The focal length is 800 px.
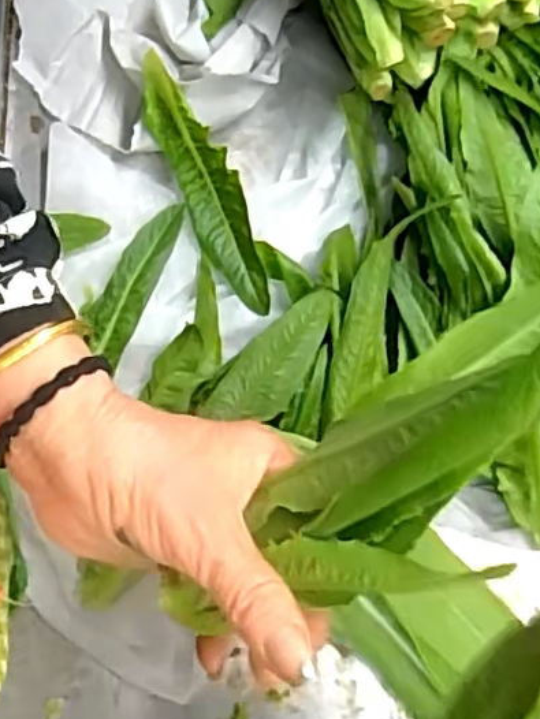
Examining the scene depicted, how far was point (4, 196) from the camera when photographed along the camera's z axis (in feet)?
1.072

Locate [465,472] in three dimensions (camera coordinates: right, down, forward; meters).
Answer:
(0.069, 0.037, 0.298)

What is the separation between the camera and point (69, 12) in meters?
0.514

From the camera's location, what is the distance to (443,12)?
43.2 centimetres

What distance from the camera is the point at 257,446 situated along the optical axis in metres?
0.329

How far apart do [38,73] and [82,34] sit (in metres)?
0.040

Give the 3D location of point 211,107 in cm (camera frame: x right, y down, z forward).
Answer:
(-3.7, -16.1, 48.4)

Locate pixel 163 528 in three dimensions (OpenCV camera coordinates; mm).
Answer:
(-38, 56, 289)

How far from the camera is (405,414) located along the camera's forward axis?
0.944 ft

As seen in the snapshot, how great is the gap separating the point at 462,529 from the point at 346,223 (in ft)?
0.622

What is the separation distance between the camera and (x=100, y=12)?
0.517m

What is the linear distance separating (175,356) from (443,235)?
0.533ft

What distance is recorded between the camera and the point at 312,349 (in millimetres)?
452

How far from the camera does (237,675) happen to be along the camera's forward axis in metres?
0.449

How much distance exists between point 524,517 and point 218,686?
183mm

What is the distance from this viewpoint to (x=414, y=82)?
1.573 feet

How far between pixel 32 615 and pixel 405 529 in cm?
23.4
